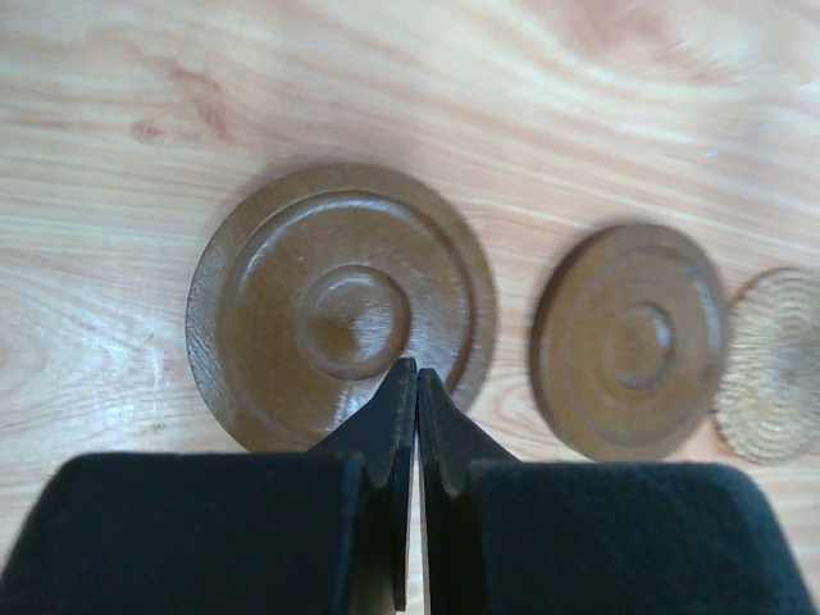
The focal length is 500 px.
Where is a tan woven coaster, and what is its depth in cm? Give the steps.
Pixel: (766, 402)
Edge pixels: (766, 274), (766, 461)
Size in the image = 461 - 274 = 187 px
Actual size ≈ 10.1 cm
Depth = focal length * actual size / size in the image = 500 * 10.1 / 187 = 27.0 cm
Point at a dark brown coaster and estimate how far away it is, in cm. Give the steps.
Pixel: (346, 269)
Edge pixels: (187, 338), (485, 265)
Size in the image = sqrt((485 - 187)^2 + (338 - 265)^2) = 307 px
Actual size ≈ 10.6 cm
Depth = focal length * actual size / size in the image = 500 * 10.6 / 307 = 17.3 cm
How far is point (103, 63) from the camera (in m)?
0.148
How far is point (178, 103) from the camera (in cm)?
15.6
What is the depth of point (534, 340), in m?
0.207
